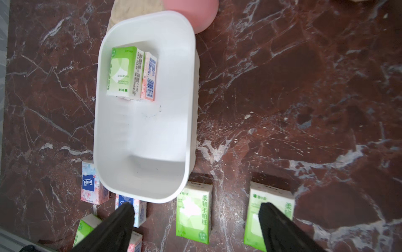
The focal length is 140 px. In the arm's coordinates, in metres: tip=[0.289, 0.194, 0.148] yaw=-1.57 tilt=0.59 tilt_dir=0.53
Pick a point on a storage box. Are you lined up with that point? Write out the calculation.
Storage box: at (152, 135)
Going straight down, the gripper lands at: (225, 164)
Offset right in the picture ≈ -0.135 m
Offset up in the picture ≈ 0.042 m
Picture right, in the arm's axes = (cos(yaw), sin(yaw)) = (cos(-1.57), sin(-1.57)) = (0.001, -1.000)
Picture up, in the arm's axes = (-sin(yaw), cos(yaw)) = (1.000, 0.001)
Move = offset right × picture right + offset up × picture up = -0.135 × (0.001, -1.000) + 0.042 × (1.000, 0.001) = (0.042, 0.135) m
New position = tip + move = (0.289, 0.194) + (0.042, 0.135) = (0.331, 0.329) m
Length of the move = √(0.042² + 0.135²) = 0.141 m
Lined up (within 0.02 m)? 0.141 ≥ 0.02, so no
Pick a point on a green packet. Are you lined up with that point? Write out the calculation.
Green packet: at (120, 72)
Going straight down, the gripper lands at: (225, 164)
Offset right in the picture ≈ -0.151 m
Offset up in the picture ≈ 0.132 m
Picture right, in the arm's axes = (cos(yaw), sin(yaw)) = (cos(-1.57), sin(-1.57)) = (0.001, -1.000)
Picture up, in the arm's axes = (-sin(yaw), cos(yaw)) = (1.000, 0.001)
Move = offset right × picture right + offset up × picture up = -0.151 × (0.001, -1.000) + 0.132 × (1.000, 0.001) = (0.132, 0.151) m
New position = tip + move = (0.289, 0.194) + (0.132, 0.151) = (0.421, 0.345) m
Length of the move = √(0.132² + 0.151²) = 0.201 m
Lined up (within 0.02 m)? 0.201 ≥ 0.02, so no
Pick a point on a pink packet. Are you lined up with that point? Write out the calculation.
Pink packet: at (149, 65)
Going straight down, the gripper lands at: (225, 164)
Offset right in the picture ≈ -0.124 m
Offset up in the picture ≈ 0.154 m
Picture right, in the arm's axes = (cos(yaw), sin(yaw)) = (cos(-1.57), sin(-1.57)) = (0.001, -1.000)
Picture up, in the arm's axes = (-sin(yaw), cos(yaw)) = (1.000, 0.001)
Move = offset right × picture right + offset up × picture up = -0.124 × (0.001, -1.000) + 0.154 × (1.000, 0.001) = (0.154, 0.124) m
New position = tip + move = (0.289, 0.194) + (0.154, 0.124) = (0.443, 0.318) m
Length of the move = √(0.154² + 0.124²) = 0.198 m
Lined up (within 0.02 m)? 0.198 ≥ 0.02, so no
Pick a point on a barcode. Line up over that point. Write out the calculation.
Barcode: at (149, 88)
Going straight down, the gripper lands at: (225, 164)
Offset right in the picture ≈ -0.128 m
Offset up in the picture ≈ 0.118 m
Picture right, in the arm's axes = (cos(yaw), sin(yaw)) = (cos(-1.57), sin(-1.57)) = (0.001, -1.000)
Picture up, in the arm's axes = (-sin(yaw), cos(yaw)) = (1.000, 0.001)
Move = offset right × picture right + offset up × picture up = -0.128 × (0.001, -1.000) + 0.118 × (1.000, 0.001) = (0.118, 0.128) m
New position = tip + move = (0.289, 0.194) + (0.118, 0.128) = (0.407, 0.322) m
Length of the move = √(0.118² + 0.128²) = 0.174 m
Lined up to begin with (within 0.02 m)? 0.174 ≥ 0.02, so no
